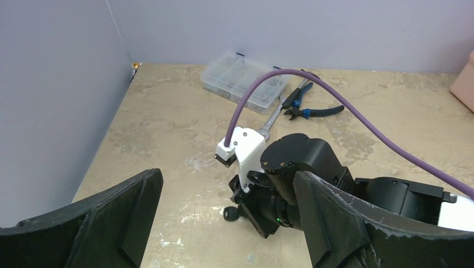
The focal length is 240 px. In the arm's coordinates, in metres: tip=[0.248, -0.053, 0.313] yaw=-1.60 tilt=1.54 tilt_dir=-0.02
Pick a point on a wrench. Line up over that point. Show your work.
Wrench: pixel (269, 124)
Spot straight below the gripper: below the picture
Gap right in the picture: about 0.074 m
Gap up in the picture: about 0.307 m
Picture right, in the arm's axes = (cos(yaw), sin(yaw)) = (cos(-1.60), sin(-1.60)) = (-0.029, -1.000)
Picture up, in the arm's axes = (-sin(yaw), cos(yaw)) = (1.000, -0.029)
Move = gap right * picture right + gap up * picture up = 0.074 * (-0.029, -1.000) + 0.307 * (1.000, -0.029) = (0.305, -0.083) m
Target = tip + move = (0.248, -0.053) + (0.305, -0.083) = (0.553, -0.136) m
Length of the move = sqrt(0.305^2 + (-0.083)^2) = 0.316 m
Already lined up (within 0.02 m)? 0.316 >= 0.02, so no
